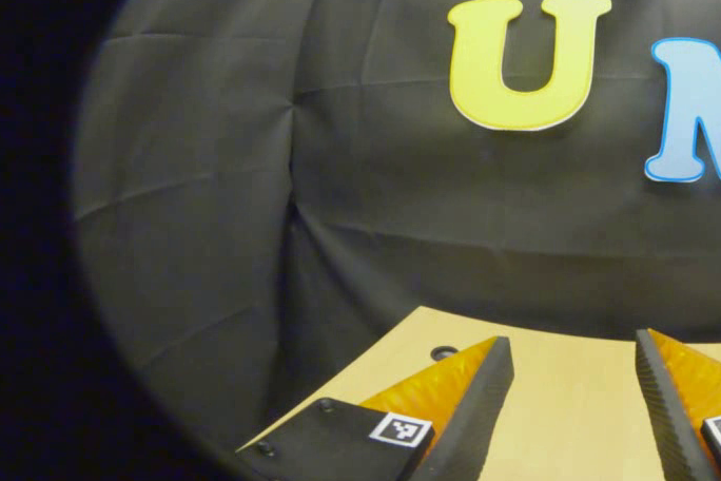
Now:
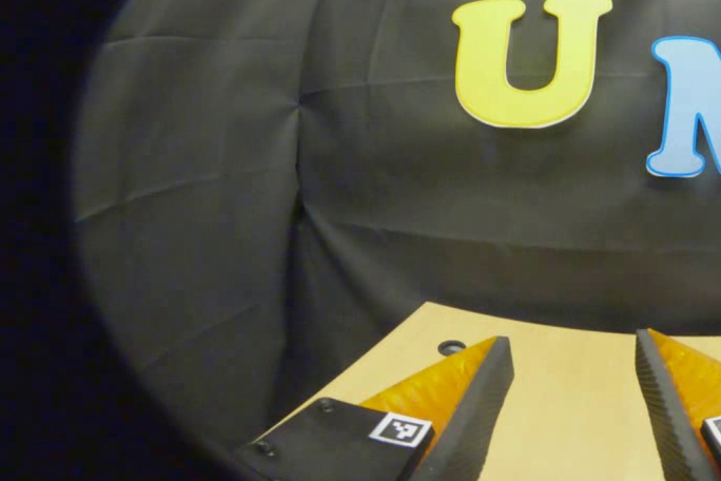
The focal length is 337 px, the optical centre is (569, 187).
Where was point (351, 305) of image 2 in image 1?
[344, 308]
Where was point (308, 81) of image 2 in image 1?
[302, 81]
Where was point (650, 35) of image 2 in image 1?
[650, 36]
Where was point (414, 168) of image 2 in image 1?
[408, 170]
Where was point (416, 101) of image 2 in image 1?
[410, 102]
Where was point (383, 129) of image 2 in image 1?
[377, 130]
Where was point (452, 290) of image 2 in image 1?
[446, 295]
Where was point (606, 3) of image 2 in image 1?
[605, 3]
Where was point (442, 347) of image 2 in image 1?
[434, 352]
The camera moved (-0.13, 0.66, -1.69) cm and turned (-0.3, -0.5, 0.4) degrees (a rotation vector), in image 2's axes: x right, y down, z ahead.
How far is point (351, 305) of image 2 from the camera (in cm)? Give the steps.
Match in image 1: (344, 308)
Lens distortion: too large to triangulate
Depth: about 87.5 cm
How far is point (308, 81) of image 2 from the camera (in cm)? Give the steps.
Match in image 1: (302, 81)
Lens distortion: too large to triangulate
Depth: about 78.2 cm
